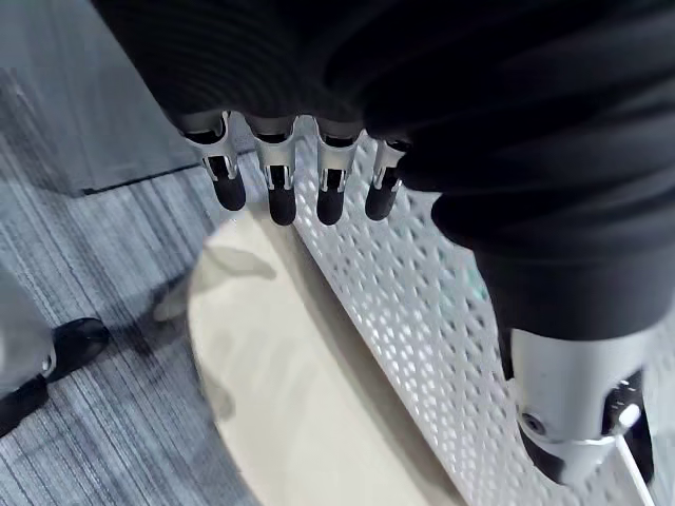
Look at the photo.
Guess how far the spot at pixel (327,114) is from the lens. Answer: About 7.4 cm
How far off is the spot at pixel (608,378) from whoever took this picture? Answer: About 6.4 cm
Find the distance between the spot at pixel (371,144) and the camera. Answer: About 15.7 cm
